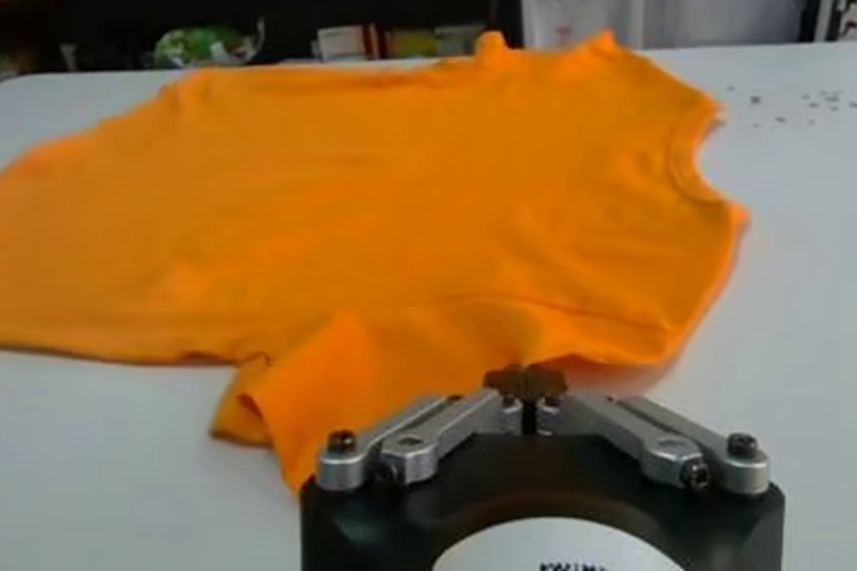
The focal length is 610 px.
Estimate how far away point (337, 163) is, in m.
0.44
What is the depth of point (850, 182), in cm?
36.1
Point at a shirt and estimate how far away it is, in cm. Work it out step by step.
Position in the image: (374, 206)
Opposite edges: (37, 350), (716, 121)
Span in pixels = sqrt((716 - 37)^2 + (350 - 121)^2) = 717 px
Actual span: about 43.7 cm
Distance = focal length * actual span / span in pixels = 610 * 43.7 / 717 = 37.2 cm
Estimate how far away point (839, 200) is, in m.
0.34
